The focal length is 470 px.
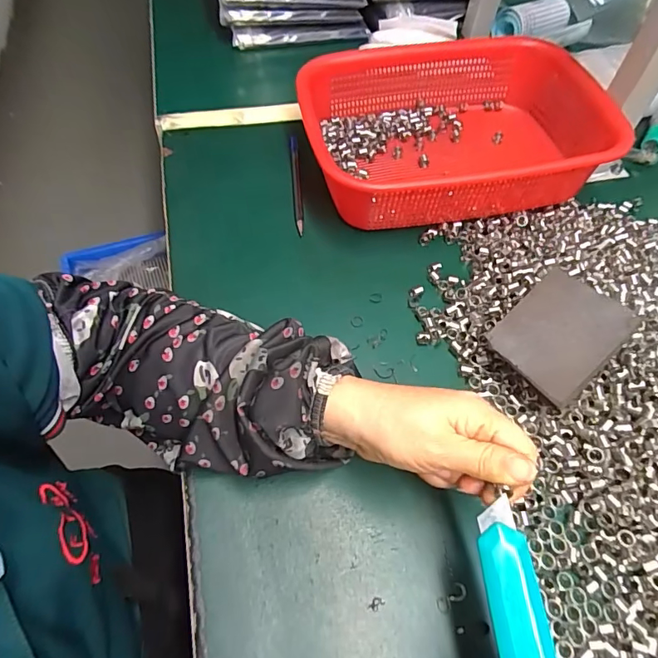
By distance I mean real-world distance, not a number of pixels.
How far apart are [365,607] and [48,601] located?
170mm

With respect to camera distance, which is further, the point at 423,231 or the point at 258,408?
the point at 423,231

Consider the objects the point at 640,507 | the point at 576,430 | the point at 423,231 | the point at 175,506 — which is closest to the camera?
the point at 640,507

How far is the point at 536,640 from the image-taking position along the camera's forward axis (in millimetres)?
217

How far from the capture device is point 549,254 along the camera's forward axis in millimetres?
402

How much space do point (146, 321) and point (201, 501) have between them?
0.402ft

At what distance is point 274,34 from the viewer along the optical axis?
25.20 inches

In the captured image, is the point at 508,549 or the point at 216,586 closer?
the point at 508,549

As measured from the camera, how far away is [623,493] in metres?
0.306

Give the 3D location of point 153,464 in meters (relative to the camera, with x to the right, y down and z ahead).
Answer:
(-0.205, 0.158, 0.547)

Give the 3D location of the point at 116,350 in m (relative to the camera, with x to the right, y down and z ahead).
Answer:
(-0.134, 0.013, 0.295)

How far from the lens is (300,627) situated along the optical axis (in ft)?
0.890

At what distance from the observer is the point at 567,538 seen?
30.2cm

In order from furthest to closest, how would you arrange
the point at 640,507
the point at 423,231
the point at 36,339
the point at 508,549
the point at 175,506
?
the point at 175,506 > the point at 423,231 > the point at 640,507 > the point at 36,339 > the point at 508,549

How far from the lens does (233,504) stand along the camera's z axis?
12.05 inches

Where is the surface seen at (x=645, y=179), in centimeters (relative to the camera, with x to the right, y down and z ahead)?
(35.9, -16.9, 53.0)

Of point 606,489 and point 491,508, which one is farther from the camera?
point 606,489

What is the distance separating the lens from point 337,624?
27.4 cm

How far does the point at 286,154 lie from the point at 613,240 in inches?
12.95

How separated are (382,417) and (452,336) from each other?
0.147 m

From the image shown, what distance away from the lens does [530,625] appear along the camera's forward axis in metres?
0.220

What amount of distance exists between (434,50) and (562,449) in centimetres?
42.6

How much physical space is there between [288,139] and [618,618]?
496 millimetres
